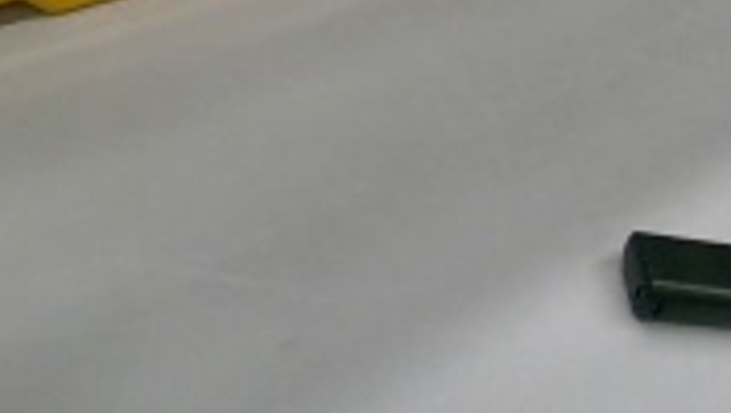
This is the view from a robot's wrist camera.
What distance is pixel [613, 68] from the camera at?
Roughly 0.252 m
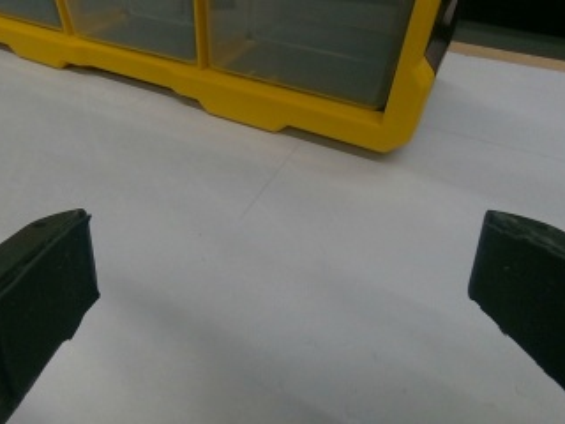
What distance is pixel [168, 216] from the camera at?
Roughly 0.182 m
